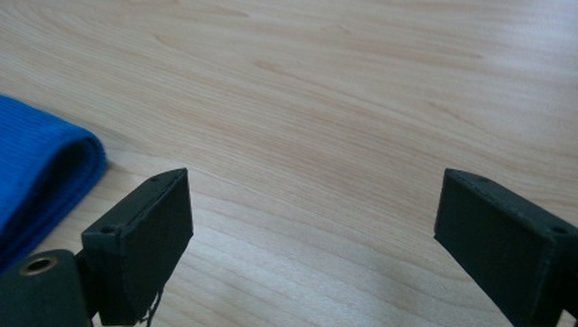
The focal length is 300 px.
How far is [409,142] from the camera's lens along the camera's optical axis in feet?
0.53

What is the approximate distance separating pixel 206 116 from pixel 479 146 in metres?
0.15

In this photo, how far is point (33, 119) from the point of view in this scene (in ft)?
0.49

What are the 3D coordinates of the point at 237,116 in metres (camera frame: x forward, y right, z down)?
(0.179, -0.030, -0.028)

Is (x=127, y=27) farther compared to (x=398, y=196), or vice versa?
(x=127, y=27)

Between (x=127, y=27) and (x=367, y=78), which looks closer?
(x=367, y=78)

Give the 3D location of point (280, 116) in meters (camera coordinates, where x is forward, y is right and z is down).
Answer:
(0.177, -0.005, -0.028)

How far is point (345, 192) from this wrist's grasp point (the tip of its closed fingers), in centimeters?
3.9

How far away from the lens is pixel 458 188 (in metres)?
0.08

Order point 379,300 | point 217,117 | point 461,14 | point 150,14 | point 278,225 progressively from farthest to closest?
point 150,14 > point 461,14 > point 217,117 > point 278,225 > point 379,300

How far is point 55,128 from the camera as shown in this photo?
14.2 centimetres

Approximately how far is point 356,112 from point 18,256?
0.18 meters

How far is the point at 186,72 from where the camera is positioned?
205mm

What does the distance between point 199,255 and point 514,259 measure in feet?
0.37

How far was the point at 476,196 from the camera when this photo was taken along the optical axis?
0.08 meters

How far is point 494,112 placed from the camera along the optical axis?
170 mm

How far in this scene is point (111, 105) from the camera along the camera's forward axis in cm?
19.0

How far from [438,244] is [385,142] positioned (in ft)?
0.19

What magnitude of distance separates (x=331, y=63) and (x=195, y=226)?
138 mm

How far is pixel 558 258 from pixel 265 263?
3.85 inches

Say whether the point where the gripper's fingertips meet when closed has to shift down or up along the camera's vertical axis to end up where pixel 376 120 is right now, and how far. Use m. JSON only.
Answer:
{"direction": "up", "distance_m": 0.031}

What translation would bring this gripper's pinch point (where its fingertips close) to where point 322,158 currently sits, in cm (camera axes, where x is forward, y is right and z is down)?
(4.6, 0.9, -0.9)

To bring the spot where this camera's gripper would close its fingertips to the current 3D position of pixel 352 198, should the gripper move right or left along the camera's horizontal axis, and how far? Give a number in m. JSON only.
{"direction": "right", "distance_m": 0.022}

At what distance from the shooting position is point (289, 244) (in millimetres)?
132

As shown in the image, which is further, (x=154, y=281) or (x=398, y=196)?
(x=398, y=196)

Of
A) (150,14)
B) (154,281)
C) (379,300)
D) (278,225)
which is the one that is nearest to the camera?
(154,281)

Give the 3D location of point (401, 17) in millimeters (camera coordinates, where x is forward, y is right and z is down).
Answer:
(230, 88, -114)
